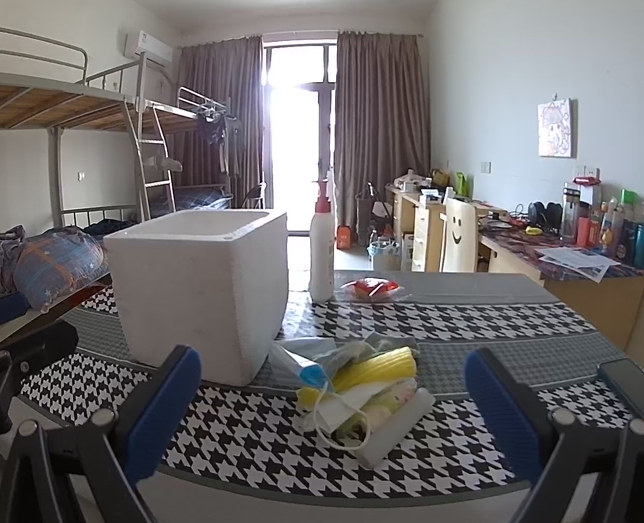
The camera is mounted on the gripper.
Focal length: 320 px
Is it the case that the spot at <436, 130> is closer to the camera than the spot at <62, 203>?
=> no
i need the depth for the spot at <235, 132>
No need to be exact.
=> around 3.6m
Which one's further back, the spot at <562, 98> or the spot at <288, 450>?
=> the spot at <562, 98>
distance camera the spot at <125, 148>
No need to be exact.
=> around 2.8m
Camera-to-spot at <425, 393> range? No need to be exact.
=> around 0.3m
